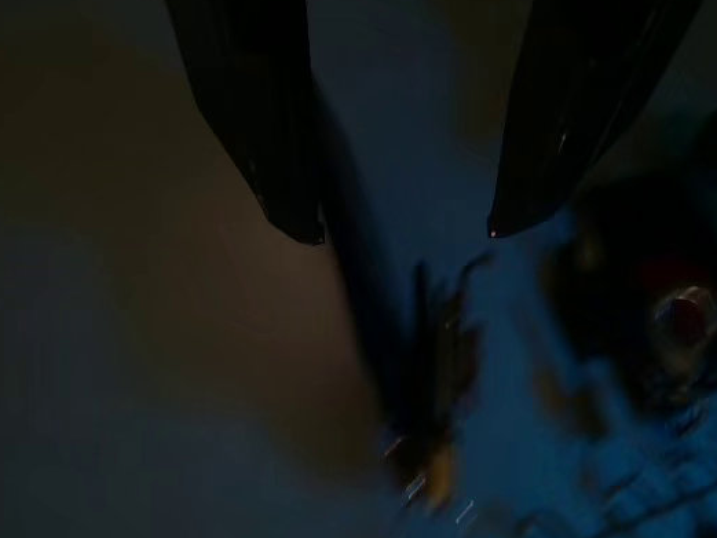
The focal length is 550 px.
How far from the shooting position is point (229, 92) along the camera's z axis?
7.4 cm

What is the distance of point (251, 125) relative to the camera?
78 mm

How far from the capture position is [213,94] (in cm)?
7.5

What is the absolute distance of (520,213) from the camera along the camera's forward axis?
0.096m

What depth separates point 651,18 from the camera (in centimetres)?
6.7

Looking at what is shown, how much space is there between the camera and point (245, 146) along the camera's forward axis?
81 mm

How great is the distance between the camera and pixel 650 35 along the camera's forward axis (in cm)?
6.8

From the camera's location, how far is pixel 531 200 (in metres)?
0.092

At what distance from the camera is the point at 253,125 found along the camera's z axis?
0.254ft

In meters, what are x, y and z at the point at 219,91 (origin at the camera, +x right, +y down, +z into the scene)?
(-0.019, -0.024, 0.074)
